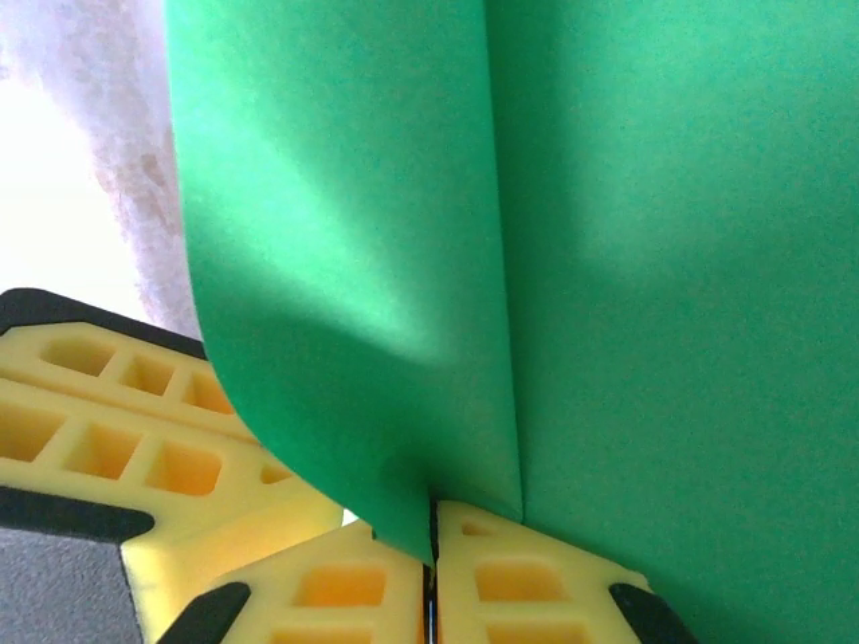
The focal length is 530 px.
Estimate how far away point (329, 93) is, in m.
0.054
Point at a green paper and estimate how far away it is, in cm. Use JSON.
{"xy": [332, 121], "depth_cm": 5.5}
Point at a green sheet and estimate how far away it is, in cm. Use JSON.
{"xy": [675, 160], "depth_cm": 5.1}
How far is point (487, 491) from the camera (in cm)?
7.7
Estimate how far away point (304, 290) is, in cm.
6.2
